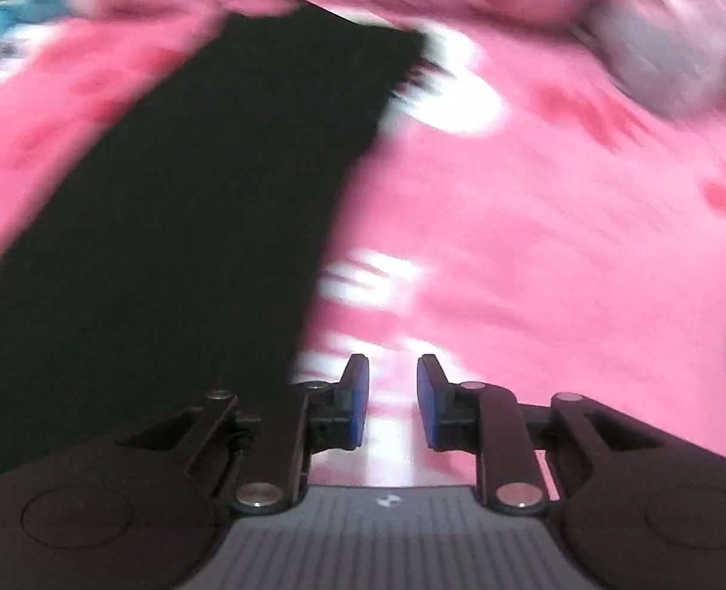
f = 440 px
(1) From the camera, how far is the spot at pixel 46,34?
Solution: about 43.2 centimeters
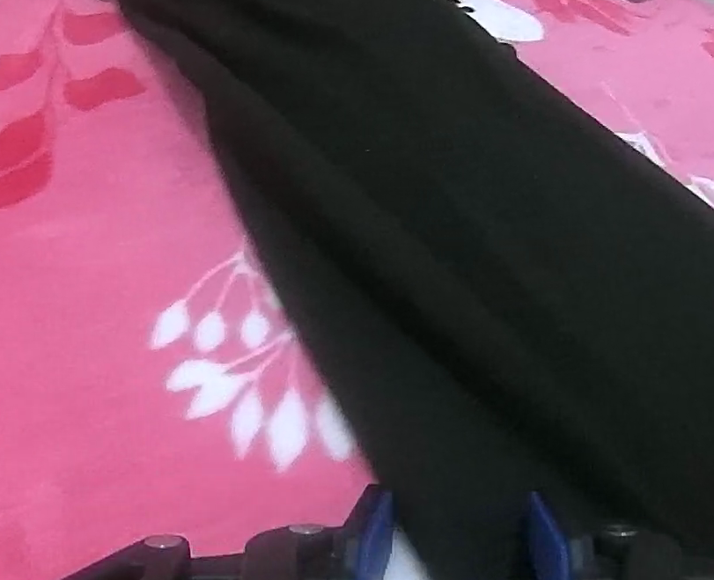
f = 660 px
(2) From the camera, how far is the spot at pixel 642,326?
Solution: about 21.6 centimeters
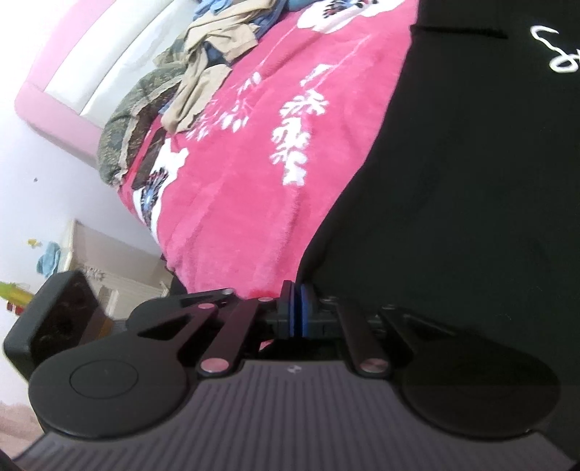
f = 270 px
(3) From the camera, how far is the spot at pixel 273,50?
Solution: about 39.5 centimeters
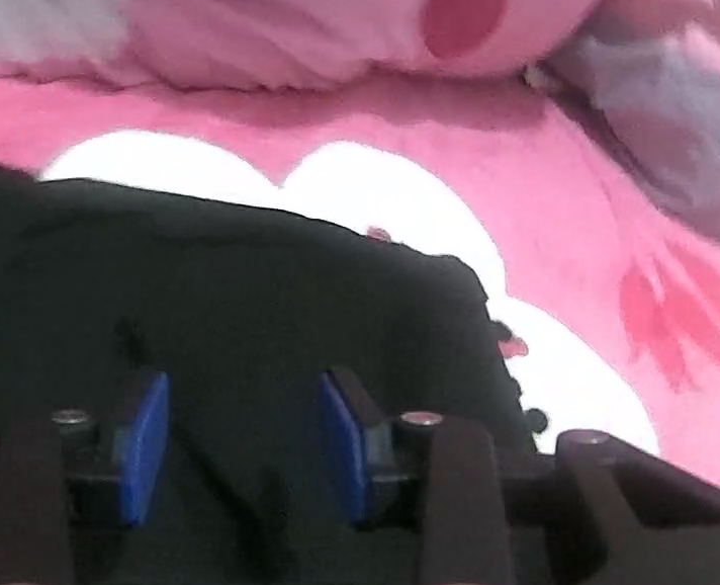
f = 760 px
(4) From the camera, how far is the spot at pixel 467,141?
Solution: about 37.0 centimeters
